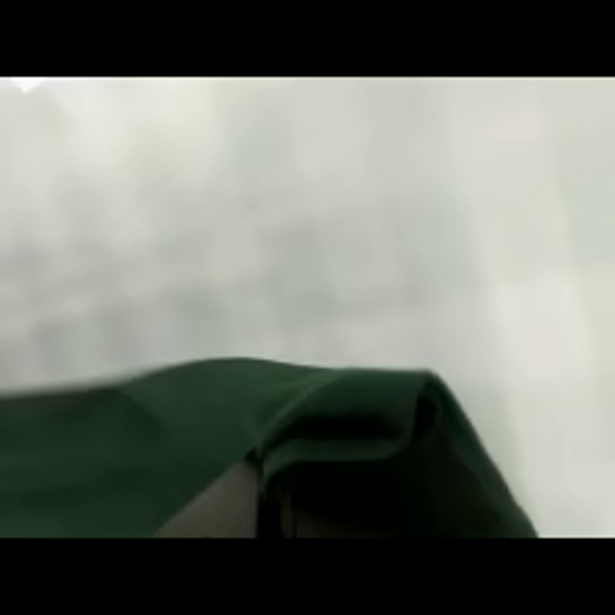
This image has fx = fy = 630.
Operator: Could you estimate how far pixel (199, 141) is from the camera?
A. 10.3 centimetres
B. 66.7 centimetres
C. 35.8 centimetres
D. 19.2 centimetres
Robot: C
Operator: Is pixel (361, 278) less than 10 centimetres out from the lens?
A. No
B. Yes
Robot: A
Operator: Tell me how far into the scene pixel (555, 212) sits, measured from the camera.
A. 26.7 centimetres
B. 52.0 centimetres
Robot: A
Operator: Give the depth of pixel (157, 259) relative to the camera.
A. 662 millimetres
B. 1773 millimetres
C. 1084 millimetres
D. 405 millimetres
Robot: D
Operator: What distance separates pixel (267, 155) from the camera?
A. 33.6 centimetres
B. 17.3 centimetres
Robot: A
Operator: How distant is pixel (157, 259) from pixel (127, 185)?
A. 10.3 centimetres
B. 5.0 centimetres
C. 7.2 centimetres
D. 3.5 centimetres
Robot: B
